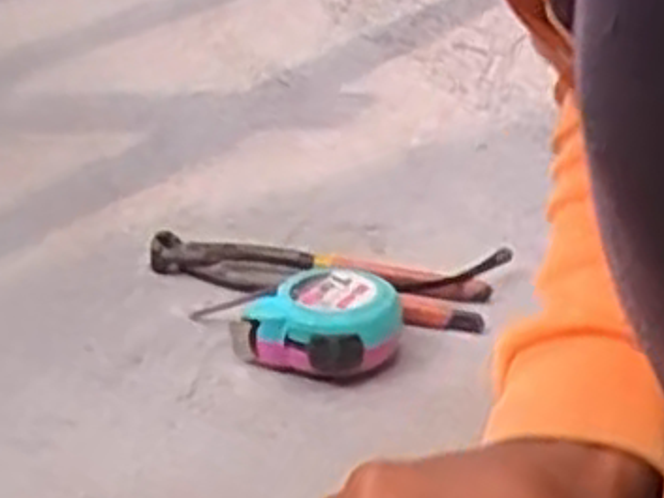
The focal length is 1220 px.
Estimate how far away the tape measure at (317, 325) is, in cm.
69.5
